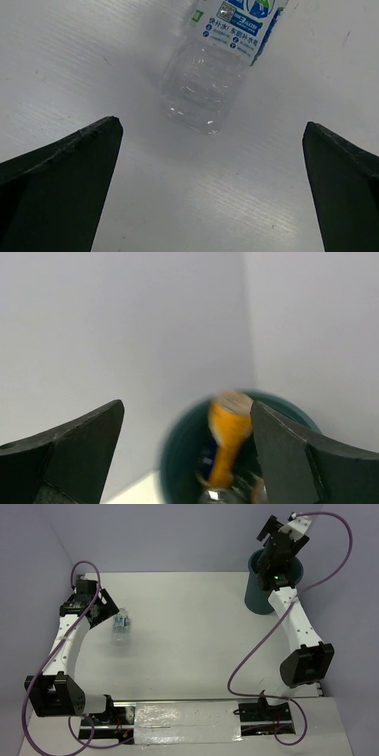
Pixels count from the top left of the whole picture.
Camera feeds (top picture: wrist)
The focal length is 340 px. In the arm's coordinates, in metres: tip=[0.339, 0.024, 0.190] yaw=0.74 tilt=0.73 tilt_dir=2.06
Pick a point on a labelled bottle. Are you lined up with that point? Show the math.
Labelled bottle: at (233, 24)
Where the gripper would land if lowered vertically: (184, 82)
Gap right in the image ≈ 0.036 m
Gap up in the image ≈ 0.044 m
Image right, in the arm's axes = (cos(yaw), sin(yaw)) = (cos(0.74), sin(0.74)) = (0.738, 0.674)
Image up, in the arm's axes = (-sin(yaw), cos(yaw)) = (-0.674, 0.738)
Move = gap right × image right + gap up × image up = 0.036 × (0.738, 0.674) + 0.044 × (-0.674, 0.738) = (-0.003, 0.057) m
Target = tip + move = (0.339, 0.024) + (-0.003, 0.057) = (0.336, 0.081) m
Length of the move = √((-0.003)² + 0.057²) = 0.057 m
Lined up (within 0.02 m)? 0.057 ≥ 0.02, so no
